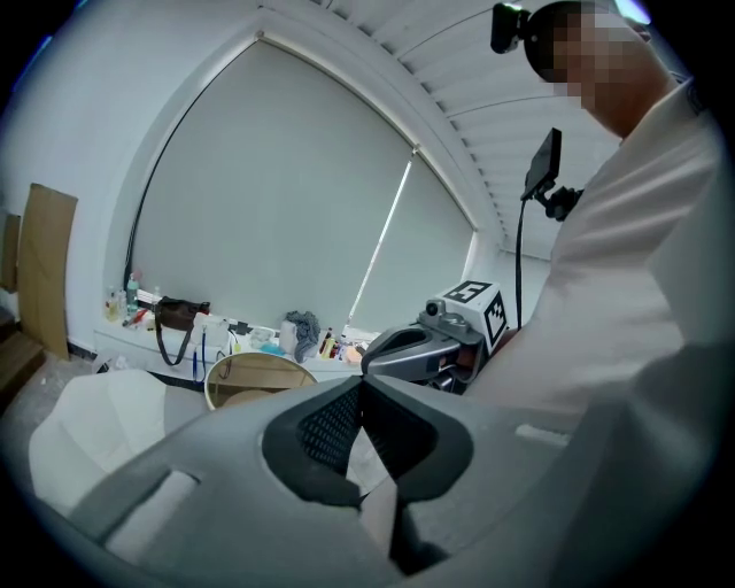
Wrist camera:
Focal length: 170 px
dist the spot at 226,376 to the spot at 258,373?
Answer:
0.22 meters
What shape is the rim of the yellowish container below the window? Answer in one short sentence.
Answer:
The rim is round.
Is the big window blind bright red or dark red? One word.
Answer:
Grey
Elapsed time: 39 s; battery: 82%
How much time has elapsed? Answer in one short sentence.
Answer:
39 seconds have elapsed.
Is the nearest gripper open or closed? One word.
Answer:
Closed
